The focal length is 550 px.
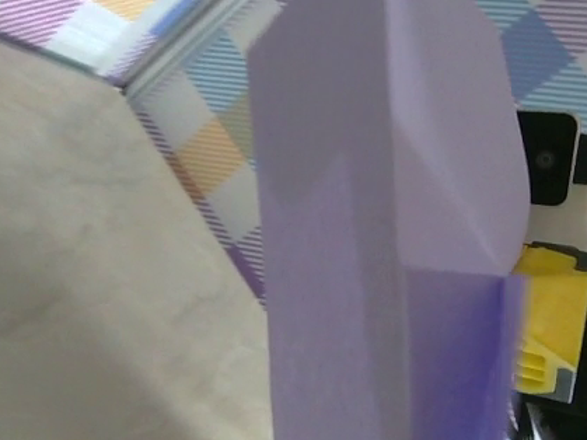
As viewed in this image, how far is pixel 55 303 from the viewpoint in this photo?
0.45 metres

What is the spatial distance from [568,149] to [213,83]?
71.4cm

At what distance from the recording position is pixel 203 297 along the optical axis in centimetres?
63.7

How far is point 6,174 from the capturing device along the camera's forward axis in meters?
0.51

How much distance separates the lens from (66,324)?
439mm

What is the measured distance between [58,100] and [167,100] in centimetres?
25.2

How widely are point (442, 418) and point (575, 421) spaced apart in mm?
209

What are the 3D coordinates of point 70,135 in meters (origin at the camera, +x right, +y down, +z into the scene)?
(-0.244, -0.092, 0.639)

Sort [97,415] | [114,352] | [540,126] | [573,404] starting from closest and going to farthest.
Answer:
[573,404] → [540,126] → [97,415] → [114,352]

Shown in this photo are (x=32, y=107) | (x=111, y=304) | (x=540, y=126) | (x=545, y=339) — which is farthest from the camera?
(x=32, y=107)

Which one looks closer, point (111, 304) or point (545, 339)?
point (545, 339)

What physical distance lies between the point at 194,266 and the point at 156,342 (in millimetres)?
164

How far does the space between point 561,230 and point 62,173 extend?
1.612 ft

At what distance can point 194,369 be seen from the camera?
0.53 metres

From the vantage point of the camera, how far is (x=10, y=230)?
46.1 centimetres

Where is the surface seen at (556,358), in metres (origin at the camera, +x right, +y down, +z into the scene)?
(0.086, 0.045, 0.169)

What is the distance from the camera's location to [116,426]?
40.8 cm

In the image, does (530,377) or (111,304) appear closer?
(530,377)

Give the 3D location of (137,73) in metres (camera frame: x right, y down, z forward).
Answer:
(-0.237, -0.223, 0.890)

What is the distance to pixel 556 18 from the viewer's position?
0.69 meters

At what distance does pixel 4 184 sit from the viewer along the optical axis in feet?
1.62

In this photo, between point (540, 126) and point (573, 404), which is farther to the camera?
point (540, 126)

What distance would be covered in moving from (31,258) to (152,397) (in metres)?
0.15
